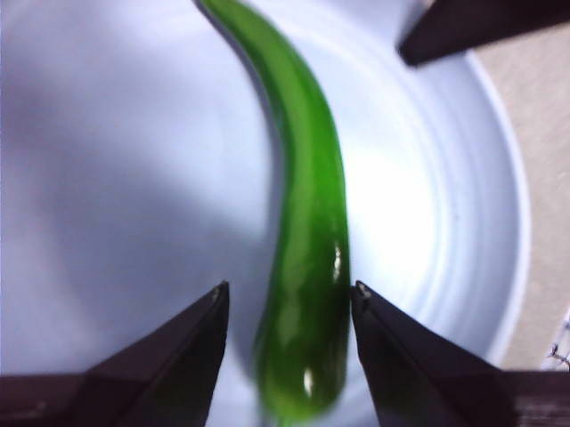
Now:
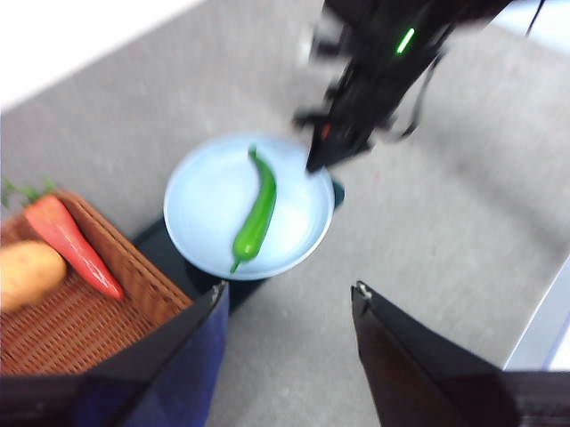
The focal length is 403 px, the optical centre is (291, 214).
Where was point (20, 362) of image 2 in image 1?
out of view
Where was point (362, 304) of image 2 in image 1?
on the gripper
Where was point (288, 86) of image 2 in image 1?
out of view
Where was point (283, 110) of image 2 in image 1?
out of view
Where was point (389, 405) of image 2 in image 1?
on the gripper
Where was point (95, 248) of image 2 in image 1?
out of view
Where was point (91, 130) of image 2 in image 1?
out of view
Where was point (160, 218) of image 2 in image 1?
out of view
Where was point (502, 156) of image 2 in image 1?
out of view
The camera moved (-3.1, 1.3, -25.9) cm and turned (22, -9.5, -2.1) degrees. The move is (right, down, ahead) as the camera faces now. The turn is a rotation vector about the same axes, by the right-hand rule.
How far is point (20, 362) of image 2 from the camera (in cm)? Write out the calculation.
Same point in image 1: out of view, so can't triangulate
Depth ≈ 41.9 cm
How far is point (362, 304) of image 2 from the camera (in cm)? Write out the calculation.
Same point in image 1: it moves with the camera, so can't triangulate
Depth ≈ 11.5 cm
